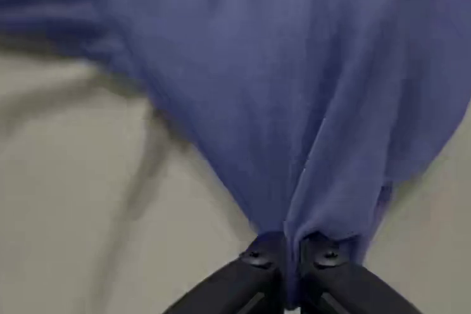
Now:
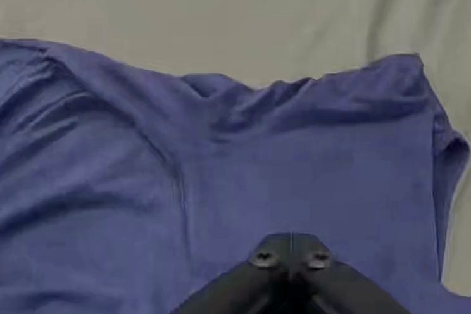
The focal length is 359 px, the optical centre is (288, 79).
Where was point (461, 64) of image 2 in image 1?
out of view
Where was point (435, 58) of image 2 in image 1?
out of view
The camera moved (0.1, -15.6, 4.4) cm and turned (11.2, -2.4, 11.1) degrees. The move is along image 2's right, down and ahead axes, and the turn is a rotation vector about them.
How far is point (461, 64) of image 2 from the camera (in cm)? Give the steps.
Same point in image 1: out of view, so can't triangulate
Estimated depth ≈ 28.2 cm
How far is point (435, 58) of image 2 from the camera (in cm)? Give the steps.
Same point in image 1: out of view, so can't triangulate
Estimated depth ≈ 29.0 cm
